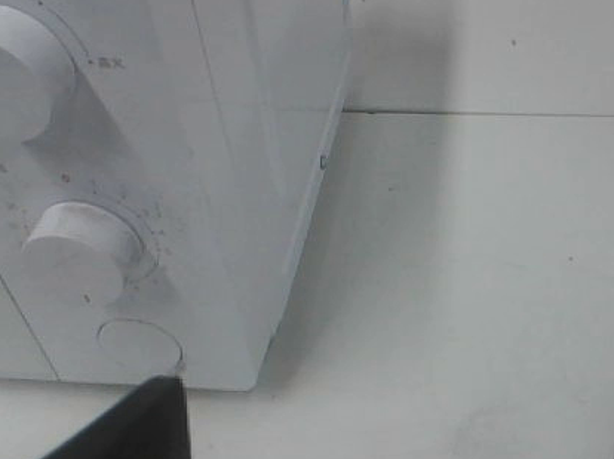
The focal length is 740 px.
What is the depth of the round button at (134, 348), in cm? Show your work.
Real size ≈ 3.4 cm
Edge pixels: (103, 348), (180, 348)
Apparent size = 180 − 103 = 77 px
Distance = focal length × real size ÷ apparent size = 740 × 3.4 ÷ 77 = 32.7 cm
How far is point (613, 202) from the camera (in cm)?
44.5
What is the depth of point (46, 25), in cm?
22.0
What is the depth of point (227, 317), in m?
0.303
